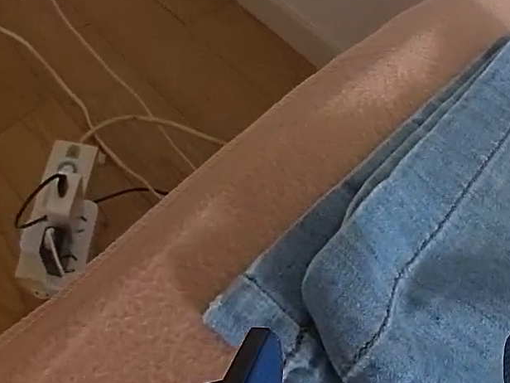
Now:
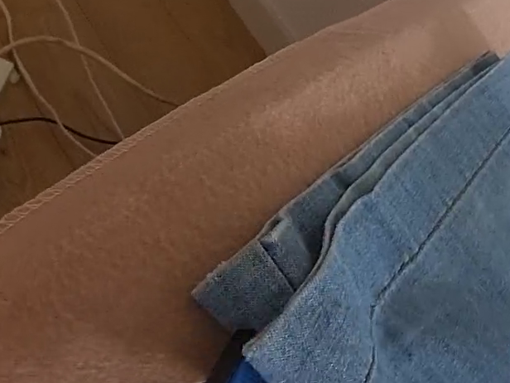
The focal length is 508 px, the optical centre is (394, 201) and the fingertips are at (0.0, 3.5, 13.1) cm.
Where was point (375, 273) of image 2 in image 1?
[398, 249]
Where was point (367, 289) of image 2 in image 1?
[390, 264]
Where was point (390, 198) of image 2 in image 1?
[400, 192]
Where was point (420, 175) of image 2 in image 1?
[432, 165]
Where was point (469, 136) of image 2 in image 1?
[482, 120]
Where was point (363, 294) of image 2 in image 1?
[385, 270]
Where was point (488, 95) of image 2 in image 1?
[499, 78]
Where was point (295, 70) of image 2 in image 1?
[307, 101]
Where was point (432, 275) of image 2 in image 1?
[454, 249]
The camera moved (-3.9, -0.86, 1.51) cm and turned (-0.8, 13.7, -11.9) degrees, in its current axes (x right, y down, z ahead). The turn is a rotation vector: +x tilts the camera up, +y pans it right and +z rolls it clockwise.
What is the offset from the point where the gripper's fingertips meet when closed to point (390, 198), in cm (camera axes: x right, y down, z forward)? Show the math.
Same point in image 1: (400, 192)
Lens distortion: small
With the camera's turn undone = (400, 192) rotated by (0.8, -13.7, 11.9) degrees = (280, 173)
Disparity in x = 280 - 390 = -110 px
Pixels from centre = 280 - 394 = -114 px
Depth = (focal length * move right - pixels from centre * move ahead) / disparity = (508 * (-3.9) - (-114) * 1.51) / (-110) = (-1981.2 - (-172.14)) / (-110) = -1809.06 / (-110) = 16.4 cm
Right of the camera = (x - centre x) * depth / focal length = (390 - 394) * 16.4 / 508 = -0.1 cm
Down from the camera = (y - centre y) * depth / focal length = (198 - 201) * 16.4 / 508 = -0.1 cm
Offset = (right, down, depth) - fingertips = (-0.1, -0.1, 16.4) - (0.0, 3.5, 13.1) = (-0.1, -3.6, 3.3) cm
If I closed now, would that point be between the fingertips? no
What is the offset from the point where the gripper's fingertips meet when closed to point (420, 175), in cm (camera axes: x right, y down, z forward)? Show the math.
Same point in image 1: (432, 165)
Lens distortion: small
With the camera's turn undone = (432, 165) rotated by (0.8, -13.7, 11.9) degrees = (318, 154)
Disparity in x = 318 - 420 = -102 px
Pixels from centre = 318 - 394 = -76 px
Depth = (focal length * move right - pixels from centre * move ahead) / disparity = (508 * (-3.9) - (-76) * 1.51) / (-102) = (-1981.2 - (-114.76)) / (-102) = -1866.44 / (-102) = 18.3 cm
Right of the camera = (x - centre x) * depth / focal length = (420 - 394) * 18.3 / 508 = 0.9 cm
Down from the camera = (y - centre y) * depth / focal length = (175 - 201) * 18.3 / 508 = -0.9 cm
Offset = (right, down, depth) - fingertips = (0.9, -0.9, 18.3) - (0.0, 3.5, 13.1) = (0.9, -4.4, 5.2) cm
If I closed now, would that point be between the fingertips? no
